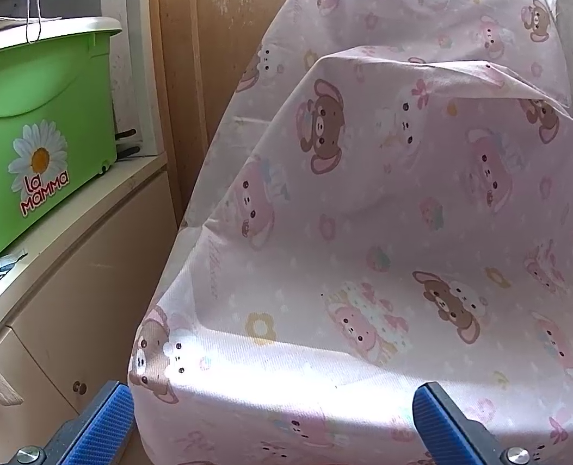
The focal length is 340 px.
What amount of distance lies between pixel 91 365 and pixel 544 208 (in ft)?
2.153

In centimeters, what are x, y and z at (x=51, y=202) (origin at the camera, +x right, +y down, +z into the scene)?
(-33.5, -5.7, 39.5)

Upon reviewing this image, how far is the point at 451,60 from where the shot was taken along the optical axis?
0.397 m

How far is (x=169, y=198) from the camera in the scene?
0.662 meters

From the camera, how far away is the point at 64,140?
0.398 meters

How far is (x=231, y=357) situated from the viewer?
0.235 metres

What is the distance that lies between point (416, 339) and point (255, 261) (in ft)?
0.535

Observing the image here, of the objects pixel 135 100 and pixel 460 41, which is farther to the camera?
pixel 135 100

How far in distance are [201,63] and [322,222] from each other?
0.539 metres

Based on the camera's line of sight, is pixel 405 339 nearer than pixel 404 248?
Yes

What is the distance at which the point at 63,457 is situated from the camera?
0.055 metres

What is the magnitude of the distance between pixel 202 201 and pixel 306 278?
166mm

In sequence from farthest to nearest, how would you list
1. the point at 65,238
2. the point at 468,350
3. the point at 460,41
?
the point at 460,41
the point at 65,238
the point at 468,350

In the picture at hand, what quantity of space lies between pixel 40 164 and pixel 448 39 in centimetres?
60.9

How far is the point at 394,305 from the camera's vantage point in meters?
0.286

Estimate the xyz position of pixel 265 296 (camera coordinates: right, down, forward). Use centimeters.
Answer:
(-1.9, 5.7, 29.2)

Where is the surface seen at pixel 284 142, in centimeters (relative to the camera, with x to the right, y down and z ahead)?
(-0.1, -9.1, 32.7)

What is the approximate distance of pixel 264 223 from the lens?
1.084ft

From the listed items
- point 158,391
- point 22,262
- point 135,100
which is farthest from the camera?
point 135,100

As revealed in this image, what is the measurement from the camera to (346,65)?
1.022 ft

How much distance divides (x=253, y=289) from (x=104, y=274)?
29.9 cm

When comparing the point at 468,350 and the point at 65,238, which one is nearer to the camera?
the point at 468,350

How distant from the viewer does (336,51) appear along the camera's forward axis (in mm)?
447
